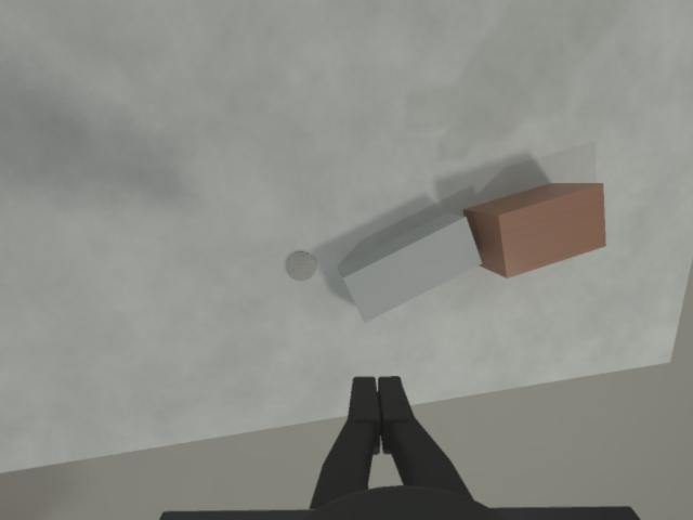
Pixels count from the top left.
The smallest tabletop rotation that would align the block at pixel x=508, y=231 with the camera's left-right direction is 15 degrees.
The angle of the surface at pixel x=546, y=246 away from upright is 90 degrees.
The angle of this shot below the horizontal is 73 degrees.
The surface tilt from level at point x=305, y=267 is 0 degrees.
